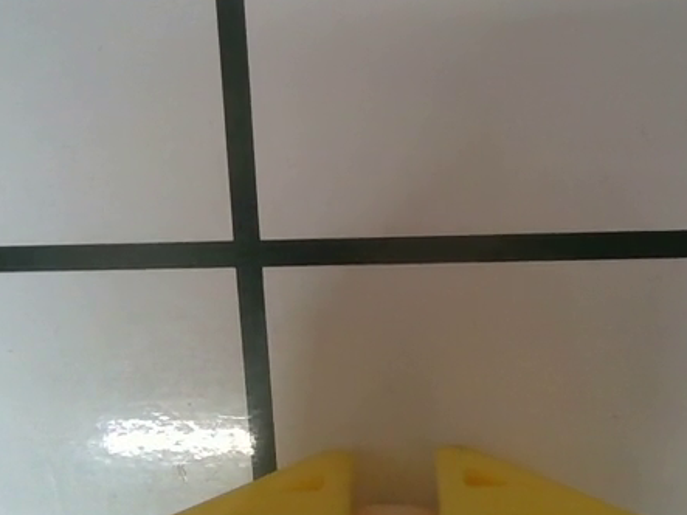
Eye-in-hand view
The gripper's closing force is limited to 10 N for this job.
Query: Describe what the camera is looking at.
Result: The camera looks at a pale, glossy surface crossed by two dark lines that meet at roughly a right angle. A bright patch of reflected light shows at the lower left. Two yellow gripper fingers reach in from the bottom edge, with a bit of something pinkish between them.
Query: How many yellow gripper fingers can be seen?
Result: Two fingers
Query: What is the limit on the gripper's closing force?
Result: The closing force is limited to 10 N.
Query: what's the real distance the spot at pixel 323,323 to the point at 583,64
Use m. Digits only.
Result: 0.051
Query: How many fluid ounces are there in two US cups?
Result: Two US cups hold 16 US fluid ounces.
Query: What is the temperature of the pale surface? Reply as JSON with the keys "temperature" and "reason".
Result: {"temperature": null, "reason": "A photo can't show how warm or cold the surface is."}
